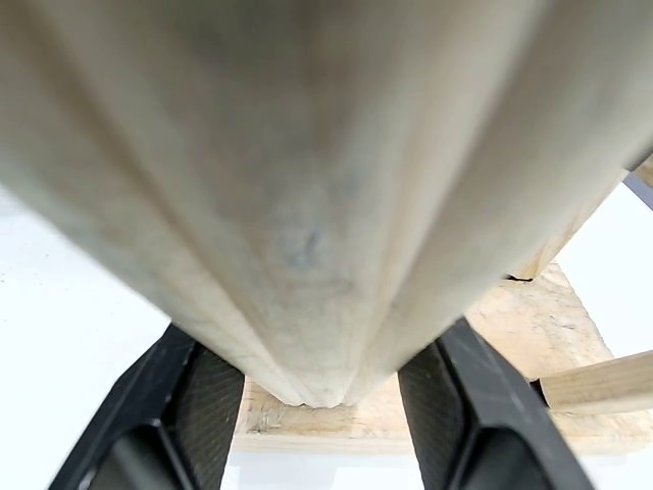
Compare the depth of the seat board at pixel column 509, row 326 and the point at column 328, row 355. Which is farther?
The seat board at pixel column 509, row 326 is further away.
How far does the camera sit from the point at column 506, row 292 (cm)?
Roughly 18.9cm from the viewpoint.
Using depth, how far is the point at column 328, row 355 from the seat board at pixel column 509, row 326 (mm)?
Around 149mm, point to point.
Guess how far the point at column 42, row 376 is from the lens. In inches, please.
6.3in, roughly.
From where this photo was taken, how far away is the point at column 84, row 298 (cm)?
Roughly 18.9cm.
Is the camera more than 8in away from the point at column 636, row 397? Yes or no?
no
